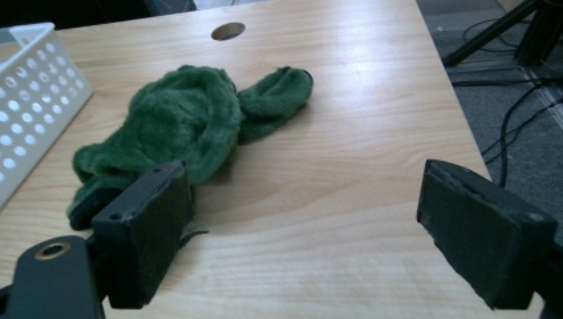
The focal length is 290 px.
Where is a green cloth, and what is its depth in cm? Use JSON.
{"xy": [179, 125], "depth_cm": 21.8}
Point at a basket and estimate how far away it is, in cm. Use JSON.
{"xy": [33, 85], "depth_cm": 28.6}
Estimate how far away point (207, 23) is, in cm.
43.3
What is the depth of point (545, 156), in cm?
88.3
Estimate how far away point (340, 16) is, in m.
0.375
